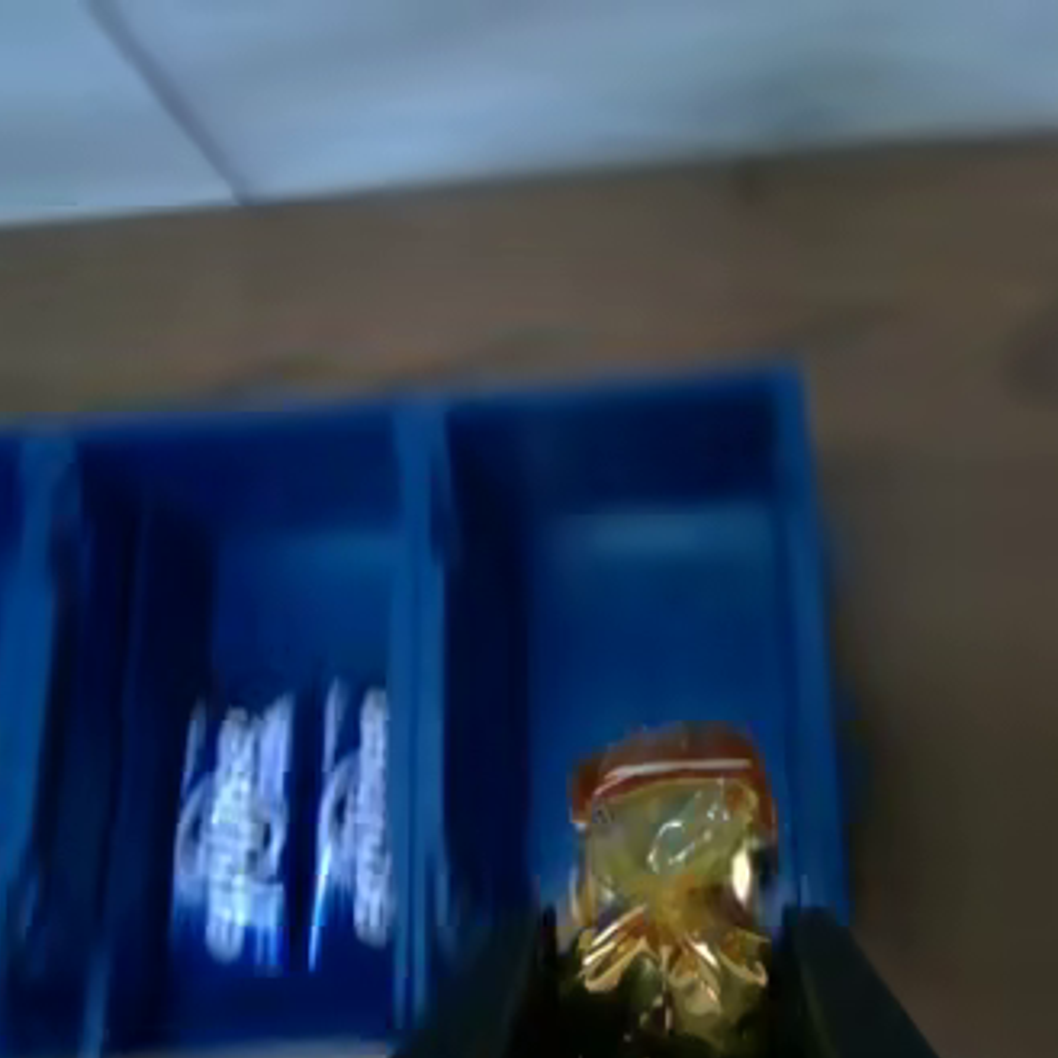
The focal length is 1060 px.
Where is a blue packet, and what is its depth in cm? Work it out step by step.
Pixel: (239, 760)
Edges: (228, 974), (236, 710)
Size in the image = sqrt((236 - 228)^2 + (974 - 710)^2) = 264 px
Actual size ≈ 7.4 cm
Depth = focal length * actual size / size in the image = 1060 * 7.4 / 264 = 29.7 cm
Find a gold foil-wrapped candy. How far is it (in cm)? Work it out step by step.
Pixel: (664, 963)
Edges: (567, 947), (766, 939)
Size in the image = sqrt((766 - 567)^2 + (947 - 939)^2) = 199 px
Actual size ≈ 1.6 cm
Depth = focal length * actual size / size in the image = 1060 * 1.6 / 199 = 8.5 cm
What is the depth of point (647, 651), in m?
0.332
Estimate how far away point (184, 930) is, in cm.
29.4
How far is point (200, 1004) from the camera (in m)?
0.291
